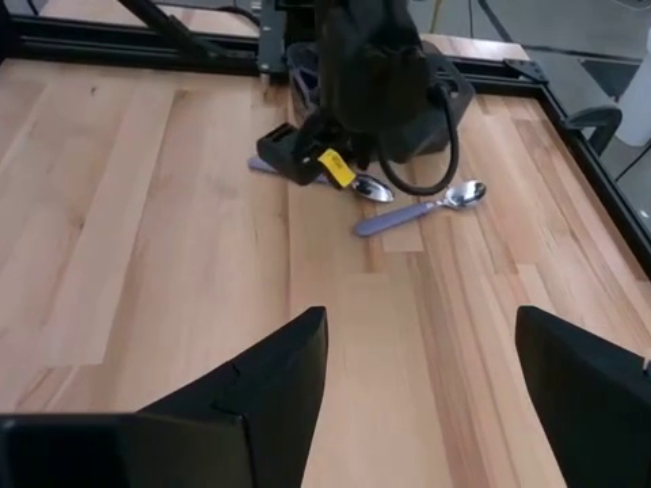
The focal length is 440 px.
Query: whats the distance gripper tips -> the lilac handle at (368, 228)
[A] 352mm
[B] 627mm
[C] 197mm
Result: [A] 352mm
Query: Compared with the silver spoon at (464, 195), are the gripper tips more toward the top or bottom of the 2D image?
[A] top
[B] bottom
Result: [B] bottom
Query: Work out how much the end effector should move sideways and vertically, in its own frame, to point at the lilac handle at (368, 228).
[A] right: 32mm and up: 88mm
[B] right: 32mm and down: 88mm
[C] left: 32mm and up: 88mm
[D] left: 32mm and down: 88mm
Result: [D] left: 32mm and down: 88mm
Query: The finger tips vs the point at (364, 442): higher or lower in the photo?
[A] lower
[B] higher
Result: [B] higher
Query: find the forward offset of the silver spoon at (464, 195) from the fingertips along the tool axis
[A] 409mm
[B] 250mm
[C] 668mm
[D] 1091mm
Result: [A] 409mm
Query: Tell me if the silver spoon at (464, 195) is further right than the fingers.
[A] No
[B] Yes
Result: [B] Yes
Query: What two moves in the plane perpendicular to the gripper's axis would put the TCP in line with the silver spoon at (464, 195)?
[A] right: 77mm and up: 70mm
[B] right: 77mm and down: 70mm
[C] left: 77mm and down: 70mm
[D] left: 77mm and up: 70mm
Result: [B] right: 77mm and down: 70mm
